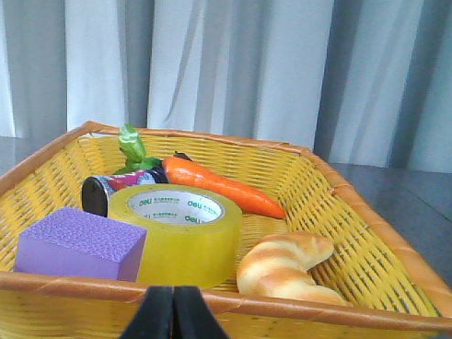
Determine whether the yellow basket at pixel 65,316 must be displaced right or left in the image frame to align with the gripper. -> right
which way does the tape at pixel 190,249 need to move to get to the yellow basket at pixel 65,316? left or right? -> left
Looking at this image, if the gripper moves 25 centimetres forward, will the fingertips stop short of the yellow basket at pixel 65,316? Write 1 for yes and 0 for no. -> 0
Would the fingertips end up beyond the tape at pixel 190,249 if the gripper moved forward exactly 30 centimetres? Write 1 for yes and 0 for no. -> 1
